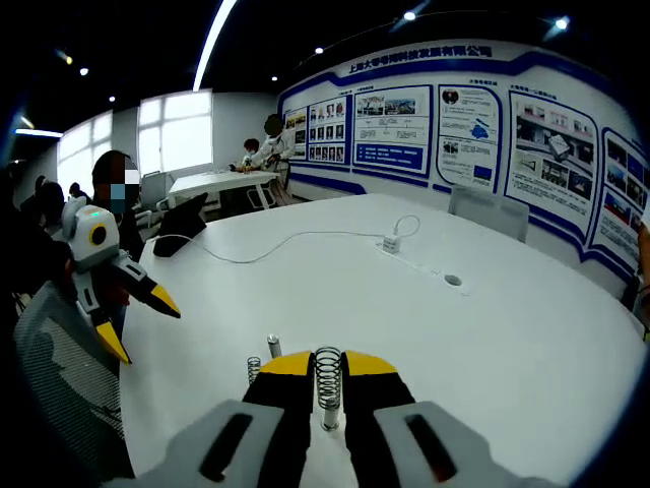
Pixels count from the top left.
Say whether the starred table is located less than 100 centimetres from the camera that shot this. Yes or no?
not in this picture
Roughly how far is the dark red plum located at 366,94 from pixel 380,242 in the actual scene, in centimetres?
dark red plum not visible
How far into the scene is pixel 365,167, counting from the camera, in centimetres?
266.0 centimetres
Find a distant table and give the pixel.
218,183
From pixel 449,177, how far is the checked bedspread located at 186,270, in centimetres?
not in this picture
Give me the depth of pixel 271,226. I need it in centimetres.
64.1 centimetres
